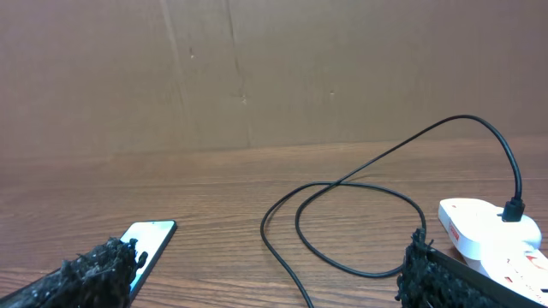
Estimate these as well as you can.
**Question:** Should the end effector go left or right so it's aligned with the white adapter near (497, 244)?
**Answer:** right

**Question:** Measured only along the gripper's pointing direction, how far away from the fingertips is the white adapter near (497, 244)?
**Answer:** About 130 millimeters.

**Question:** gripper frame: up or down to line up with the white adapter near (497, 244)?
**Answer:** Down.

